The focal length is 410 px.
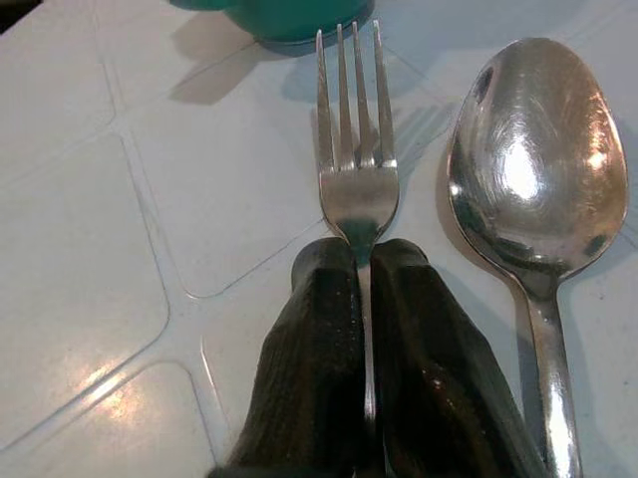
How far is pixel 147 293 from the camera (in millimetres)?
112

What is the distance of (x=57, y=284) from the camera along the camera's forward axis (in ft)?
0.394

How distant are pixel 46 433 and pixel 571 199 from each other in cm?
13.1

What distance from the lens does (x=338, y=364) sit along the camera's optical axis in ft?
0.200

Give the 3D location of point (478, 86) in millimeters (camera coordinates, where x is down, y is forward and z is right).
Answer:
(-40, 109, 43)

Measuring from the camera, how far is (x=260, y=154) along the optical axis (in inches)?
5.28

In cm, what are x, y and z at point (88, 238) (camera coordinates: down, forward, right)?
(0.2, 12.9, -7.4)

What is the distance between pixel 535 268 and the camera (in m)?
0.092

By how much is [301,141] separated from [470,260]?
0.066 meters

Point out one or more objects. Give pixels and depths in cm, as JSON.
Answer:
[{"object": "teal mug", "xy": [274, 15], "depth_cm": 14.7}, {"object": "spoon", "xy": [533, 190], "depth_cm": 9.1}, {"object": "fork", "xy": [360, 199], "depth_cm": 12.0}]

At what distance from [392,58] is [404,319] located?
114 mm

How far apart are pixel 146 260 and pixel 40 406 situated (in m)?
0.043

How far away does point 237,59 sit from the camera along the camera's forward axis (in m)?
0.175

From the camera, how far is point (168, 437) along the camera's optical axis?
0.291 feet

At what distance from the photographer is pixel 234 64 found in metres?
0.173

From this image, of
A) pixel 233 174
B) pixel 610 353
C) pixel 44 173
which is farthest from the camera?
pixel 44 173

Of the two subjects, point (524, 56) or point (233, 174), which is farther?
point (233, 174)
